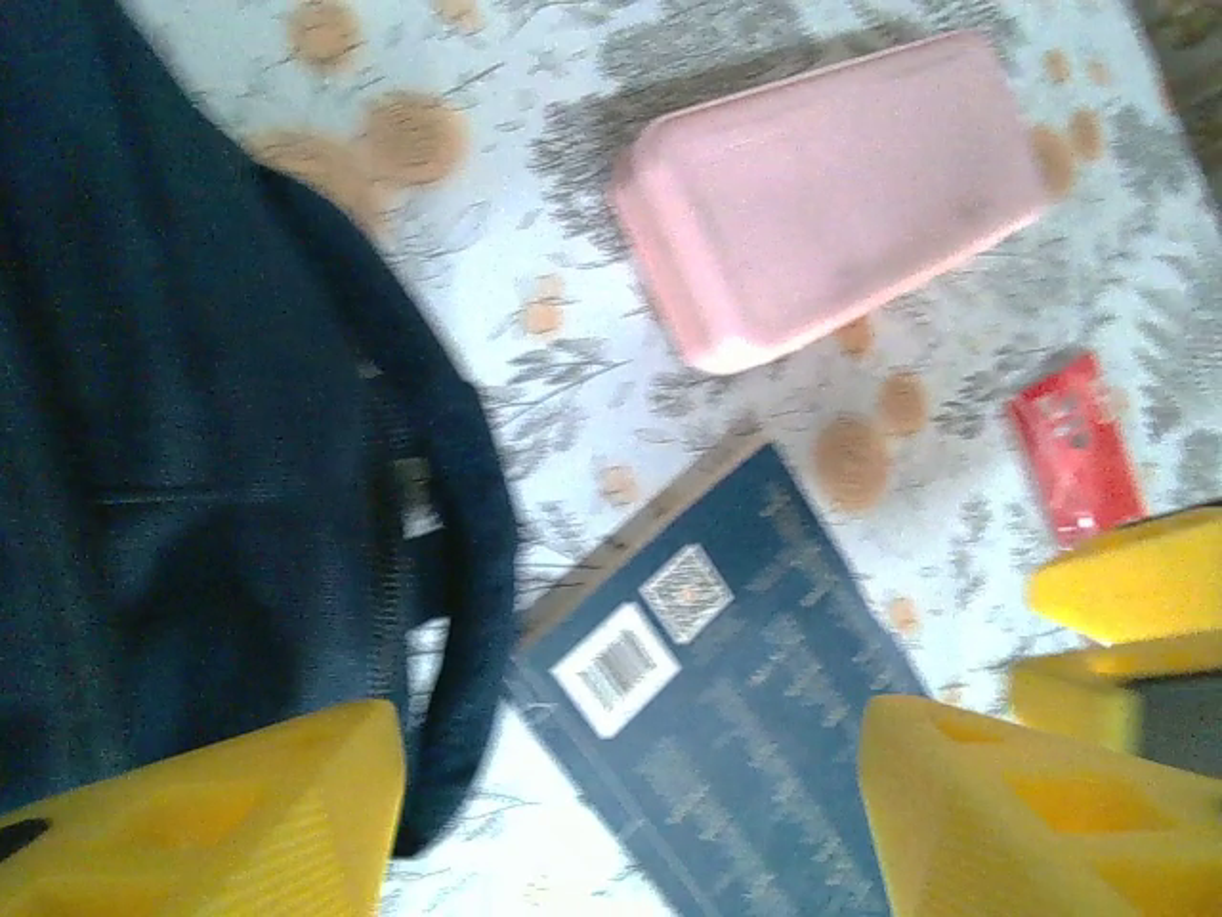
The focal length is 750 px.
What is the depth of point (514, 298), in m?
0.245
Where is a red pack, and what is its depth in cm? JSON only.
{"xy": [1079, 449], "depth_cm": 36.3}
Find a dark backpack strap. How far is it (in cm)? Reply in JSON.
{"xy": [459, 574], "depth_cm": 16.6}
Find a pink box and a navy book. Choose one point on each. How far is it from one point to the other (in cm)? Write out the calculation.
Pink box: at (821, 191), depth ≈ 26.8 cm
Navy book: at (764, 746), depth ≈ 26.0 cm
Offset across the image ≈ 19.8 cm
Depth offset = 26.8 − 26.0 = 0.8 cm
Straight-line distance = √(offset across the image² + depth offset²) = √(19.8² + 0.8²) = 19.8 cm
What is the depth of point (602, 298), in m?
0.259
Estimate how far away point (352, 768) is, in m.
0.080
